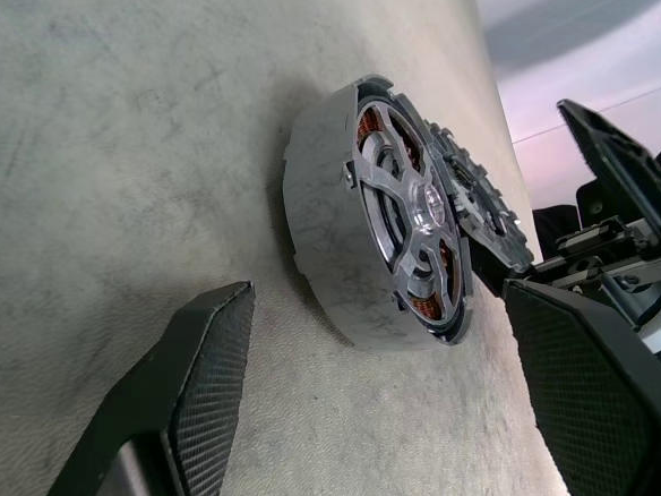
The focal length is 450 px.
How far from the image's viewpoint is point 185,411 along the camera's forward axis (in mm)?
60

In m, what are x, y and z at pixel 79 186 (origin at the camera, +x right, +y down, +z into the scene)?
(-0.044, -0.011, 0.078)

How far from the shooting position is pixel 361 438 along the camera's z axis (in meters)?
0.125

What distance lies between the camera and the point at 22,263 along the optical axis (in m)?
0.067

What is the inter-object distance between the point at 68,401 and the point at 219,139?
68 mm

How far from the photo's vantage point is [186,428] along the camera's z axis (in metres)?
0.060

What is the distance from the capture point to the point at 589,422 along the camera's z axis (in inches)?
2.66

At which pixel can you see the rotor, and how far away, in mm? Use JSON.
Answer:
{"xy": [412, 223], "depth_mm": 127}

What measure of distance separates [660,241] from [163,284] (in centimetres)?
18.9

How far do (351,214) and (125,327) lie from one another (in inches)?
2.09

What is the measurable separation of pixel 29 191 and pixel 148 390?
0.124 feet

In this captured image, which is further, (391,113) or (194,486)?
(391,113)

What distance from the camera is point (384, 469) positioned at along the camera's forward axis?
0.130 meters

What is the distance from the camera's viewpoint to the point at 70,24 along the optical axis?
0.085 metres

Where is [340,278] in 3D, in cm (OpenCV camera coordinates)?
(0.2, 0.7, 10.8)

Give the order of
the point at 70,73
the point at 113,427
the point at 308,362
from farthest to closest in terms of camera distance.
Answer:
the point at 308,362, the point at 70,73, the point at 113,427

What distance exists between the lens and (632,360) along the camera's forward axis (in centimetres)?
6.2

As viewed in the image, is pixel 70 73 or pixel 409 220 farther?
pixel 409 220
